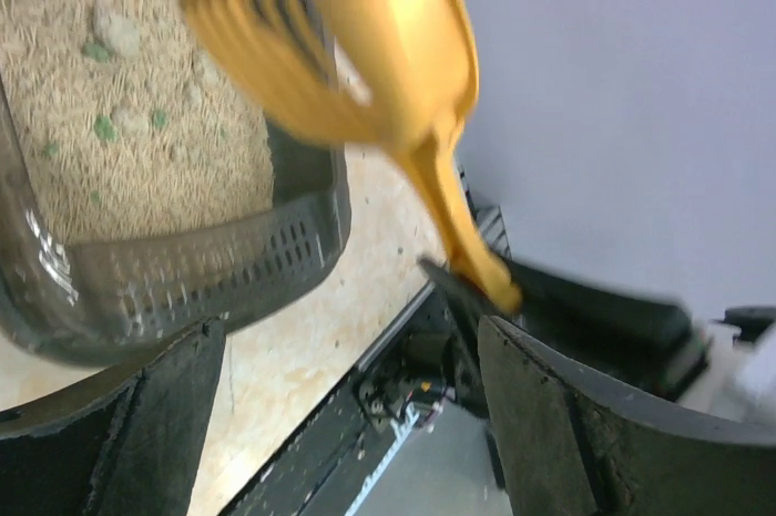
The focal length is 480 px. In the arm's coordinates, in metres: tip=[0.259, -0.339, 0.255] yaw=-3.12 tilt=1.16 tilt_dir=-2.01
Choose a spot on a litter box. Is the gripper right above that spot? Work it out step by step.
Litter box: pixel (91, 301)
Going straight down, the gripper lands at: (133, 318)
Gap right in the picture ≈ -0.024 m
Gap up in the picture ≈ 0.009 m
Picture right, in the arm's axes = (cos(yaw), sin(yaw)) = (cos(-3.12), sin(-3.12)) = (-1.000, -0.022)
Picture up, in the arm's axes = (-sin(yaw), cos(yaw)) = (0.022, -1.000)
Move = gap right × picture right + gap up × picture up = -0.024 × (-1.000, -0.022) + 0.009 × (0.022, -1.000) = (0.024, -0.008) m
New position = tip + move = (0.259, -0.339) + (0.024, -0.008) = (0.283, -0.347) m
Distance to move = √(0.024² + (-0.008)²) = 0.025 m
Lined up (within 0.02 m)? 0.025 ≥ 0.02, so no
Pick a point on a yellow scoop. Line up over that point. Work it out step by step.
Yellow scoop: pixel (405, 38)
Going straight down, the gripper lands at: (133, 318)
Gap right in the picture ≈ -0.017 m (measured parallel to the ground, though from here the point appears right of the landing spot)
Gap up in the picture ≈ 0.072 m
Picture right, in the arm's axes = (cos(yaw), sin(yaw)) = (cos(-3.12), sin(-3.12)) = (-1.000, -0.022)
Picture up, in the arm's axes = (-sin(yaw), cos(yaw)) = (0.022, -1.000)
Move = gap right × picture right + gap up × picture up = -0.017 × (-1.000, -0.022) + 0.072 × (0.022, -1.000) = (0.019, -0.072) m
New position = tip + move = (0.259, -0.339) + (0.019, -0.072) = (0.278, -0.411) m
Distance to move = √(0.019² + (-0.072)²) = 0.074 m
Lined up before moving (within 0.02 m)? 0.074 ≥ 0.02, so no
